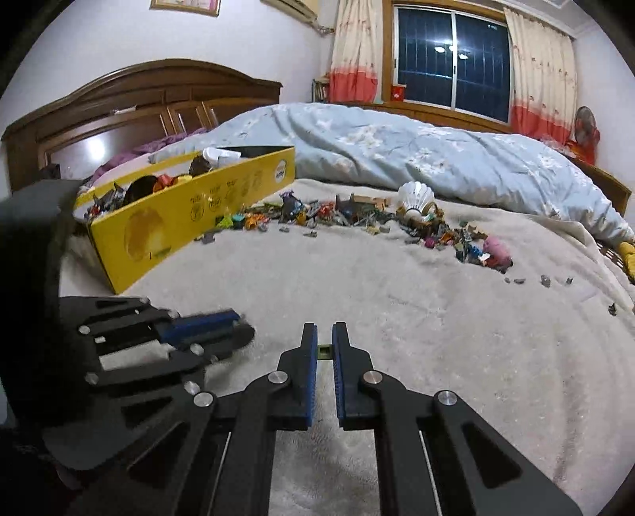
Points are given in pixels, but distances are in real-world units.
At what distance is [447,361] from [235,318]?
0.16 metres

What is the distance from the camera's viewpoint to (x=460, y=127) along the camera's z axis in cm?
171.4

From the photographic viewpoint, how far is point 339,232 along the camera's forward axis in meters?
0.33

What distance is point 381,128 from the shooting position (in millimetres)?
623

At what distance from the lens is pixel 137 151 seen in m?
0.77

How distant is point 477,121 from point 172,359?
2.72 meters

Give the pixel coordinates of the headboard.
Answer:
(139, 103)

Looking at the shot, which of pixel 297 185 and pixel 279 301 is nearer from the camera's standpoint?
pixel 279 301

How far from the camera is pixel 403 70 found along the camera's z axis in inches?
77.80

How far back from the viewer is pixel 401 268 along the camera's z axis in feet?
0.84

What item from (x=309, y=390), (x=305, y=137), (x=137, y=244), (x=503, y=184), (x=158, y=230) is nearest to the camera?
(x=309, y=390)

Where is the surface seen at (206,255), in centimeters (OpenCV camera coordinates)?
(-14.4, -1.4, 27.7)

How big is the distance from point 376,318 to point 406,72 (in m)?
3.00

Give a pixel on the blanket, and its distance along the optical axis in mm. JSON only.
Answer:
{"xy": [436, 337], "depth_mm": 174}

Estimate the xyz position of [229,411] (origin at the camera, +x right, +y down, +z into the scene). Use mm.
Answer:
(-30, 46, 63)

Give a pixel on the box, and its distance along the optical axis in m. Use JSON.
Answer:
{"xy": [190, 214], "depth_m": 0.298}

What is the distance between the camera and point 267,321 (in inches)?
7.57

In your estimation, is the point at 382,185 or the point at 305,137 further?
the point at 305,137

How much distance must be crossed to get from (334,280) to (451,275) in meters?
0.13

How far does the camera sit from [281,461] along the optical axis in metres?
0.10
